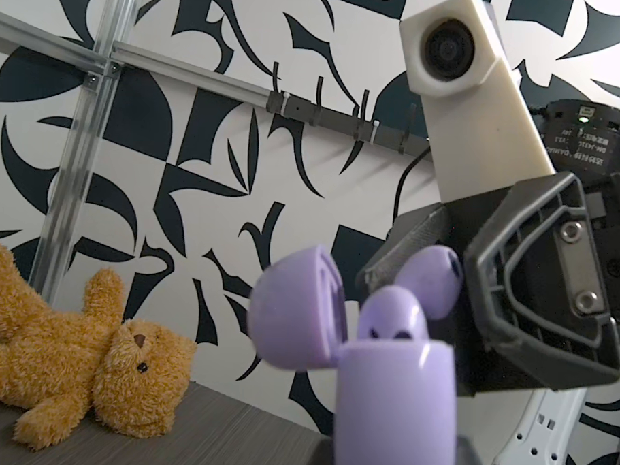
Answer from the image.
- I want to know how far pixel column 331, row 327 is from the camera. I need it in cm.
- 7.7 cm or so.
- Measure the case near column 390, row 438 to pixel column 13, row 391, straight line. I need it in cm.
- The distance is about 64.6 cm.
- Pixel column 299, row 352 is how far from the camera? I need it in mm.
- About 78 mm from the camera.
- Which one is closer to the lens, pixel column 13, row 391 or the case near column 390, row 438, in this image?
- That would be the case near column 390, row 438.
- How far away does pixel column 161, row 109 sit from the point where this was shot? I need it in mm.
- Its depth is about 860 mm.
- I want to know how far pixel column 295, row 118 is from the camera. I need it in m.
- Approximately 0.764 m.
